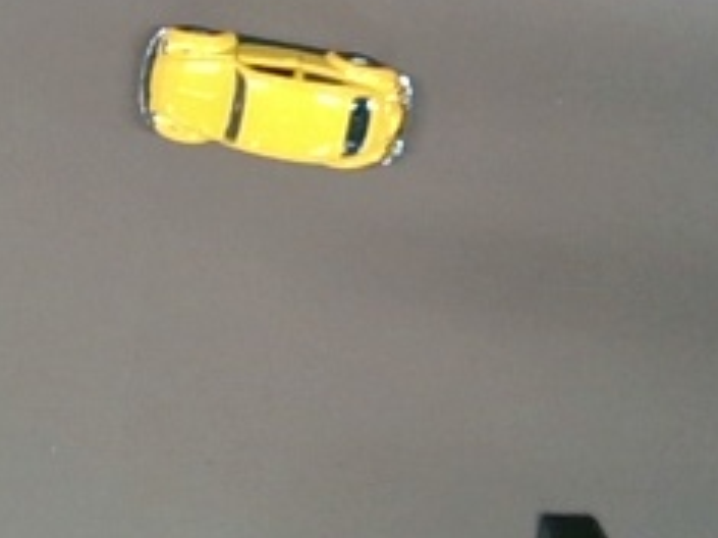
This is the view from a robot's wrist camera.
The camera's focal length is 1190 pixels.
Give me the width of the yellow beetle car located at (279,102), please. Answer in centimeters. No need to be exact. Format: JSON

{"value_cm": 5}

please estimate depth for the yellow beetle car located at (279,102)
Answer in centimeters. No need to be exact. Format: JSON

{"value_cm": 47}

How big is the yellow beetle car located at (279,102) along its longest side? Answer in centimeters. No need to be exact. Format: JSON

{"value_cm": 11}

